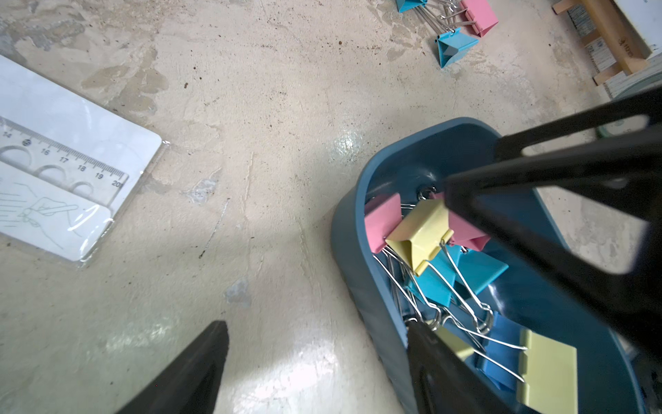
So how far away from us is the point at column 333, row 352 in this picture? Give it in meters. 0.159
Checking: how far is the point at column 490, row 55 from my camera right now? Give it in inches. 13.0
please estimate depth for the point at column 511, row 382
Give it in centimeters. 17.1
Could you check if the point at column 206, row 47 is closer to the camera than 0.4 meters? Yes.
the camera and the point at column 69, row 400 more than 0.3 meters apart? No.
